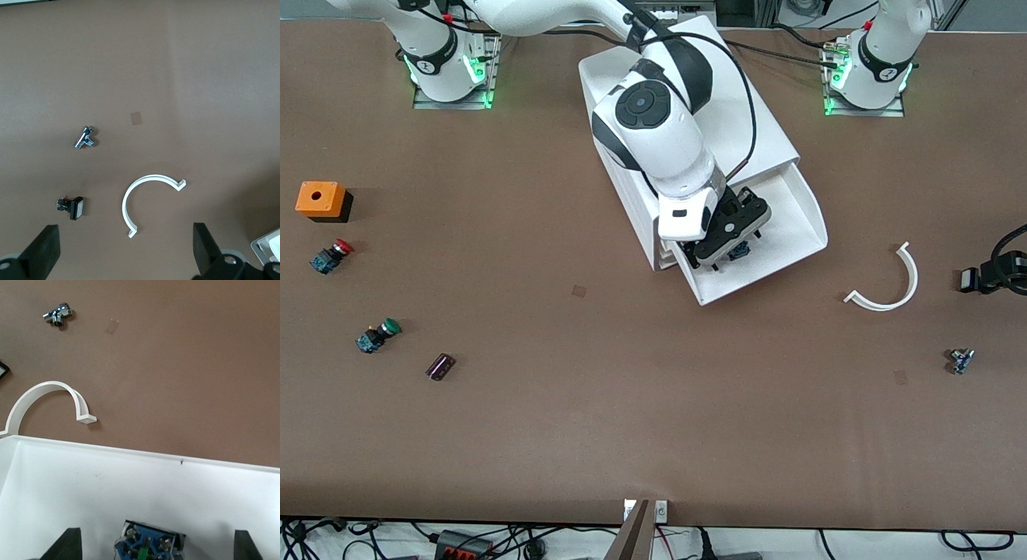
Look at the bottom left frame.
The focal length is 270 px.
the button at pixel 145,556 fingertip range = 1.5 centimetres
